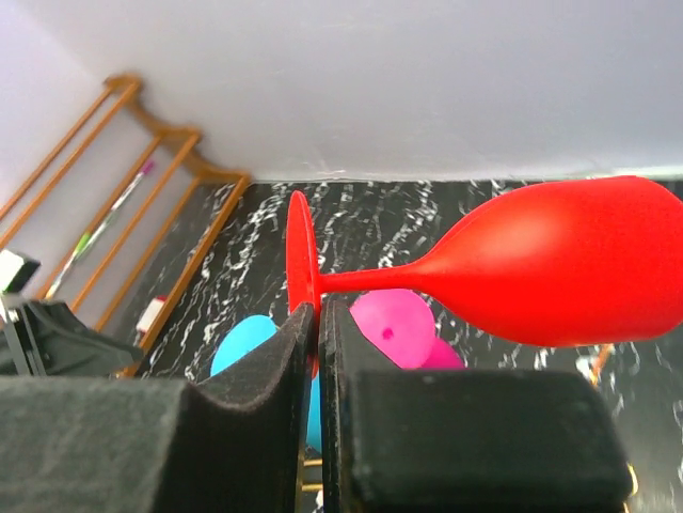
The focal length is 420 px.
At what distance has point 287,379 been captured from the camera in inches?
3.48

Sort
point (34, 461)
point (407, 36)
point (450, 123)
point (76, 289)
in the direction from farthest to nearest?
point (76, 289)
point (450, 123)
point (407, 36)
point (34, 461)

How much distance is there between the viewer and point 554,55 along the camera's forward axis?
0.51 m

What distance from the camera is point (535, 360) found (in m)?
0.52

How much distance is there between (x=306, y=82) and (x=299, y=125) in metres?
0.10

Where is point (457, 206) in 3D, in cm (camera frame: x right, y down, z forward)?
(18.9, -8.8, 69.1)

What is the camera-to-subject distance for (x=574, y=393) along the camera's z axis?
0.03 metres

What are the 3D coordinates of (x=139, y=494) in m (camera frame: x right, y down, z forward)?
(-0.015, 0.017, 0.031)

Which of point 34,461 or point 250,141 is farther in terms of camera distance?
point 250,141

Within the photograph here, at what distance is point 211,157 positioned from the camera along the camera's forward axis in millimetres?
952

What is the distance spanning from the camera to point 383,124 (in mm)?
695

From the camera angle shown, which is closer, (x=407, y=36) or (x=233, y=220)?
(x=407, y=36)

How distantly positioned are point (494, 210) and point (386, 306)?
16.0cm

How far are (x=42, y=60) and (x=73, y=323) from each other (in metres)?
0.56

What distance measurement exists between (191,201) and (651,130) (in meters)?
0.89

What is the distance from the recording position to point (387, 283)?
0.18 meters

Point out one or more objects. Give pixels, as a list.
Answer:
- red wine glass [566, 262]

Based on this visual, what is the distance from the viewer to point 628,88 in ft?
1.67
